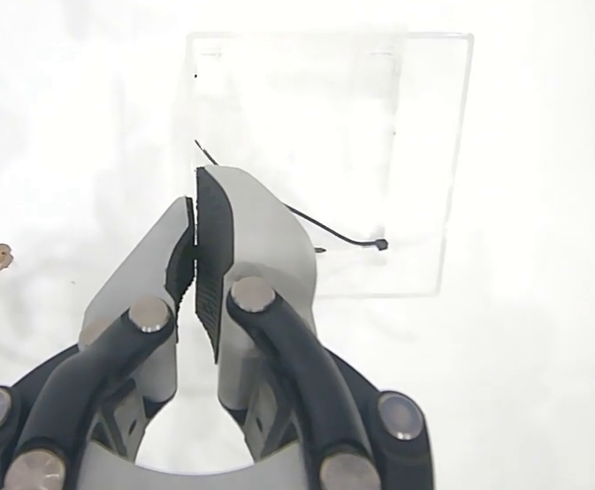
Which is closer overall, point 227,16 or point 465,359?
point 227,16

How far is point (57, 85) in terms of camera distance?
0.505ft

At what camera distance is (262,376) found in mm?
87

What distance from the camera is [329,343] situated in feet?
0.747

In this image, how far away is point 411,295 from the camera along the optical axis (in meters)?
0.228

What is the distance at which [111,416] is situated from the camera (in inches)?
2.98

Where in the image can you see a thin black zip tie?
[343, 238]

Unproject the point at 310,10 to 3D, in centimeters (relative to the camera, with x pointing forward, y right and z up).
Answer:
(16.6, 0.7, 9.4)

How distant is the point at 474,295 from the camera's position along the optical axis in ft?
0.771

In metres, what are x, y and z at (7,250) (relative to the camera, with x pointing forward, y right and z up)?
(0.176, -0.129, -0.006)

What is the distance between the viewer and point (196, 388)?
0.221 metres

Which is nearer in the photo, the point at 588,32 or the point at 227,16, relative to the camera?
the point at 227,16

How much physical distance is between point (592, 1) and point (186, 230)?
207 millimetres

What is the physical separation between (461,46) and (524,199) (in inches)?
3.14

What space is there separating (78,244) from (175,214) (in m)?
0.095

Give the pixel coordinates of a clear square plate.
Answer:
[425, 148]

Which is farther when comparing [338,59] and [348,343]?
[348,343]

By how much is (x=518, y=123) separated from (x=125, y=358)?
0.199 m

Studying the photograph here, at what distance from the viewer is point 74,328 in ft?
0.645
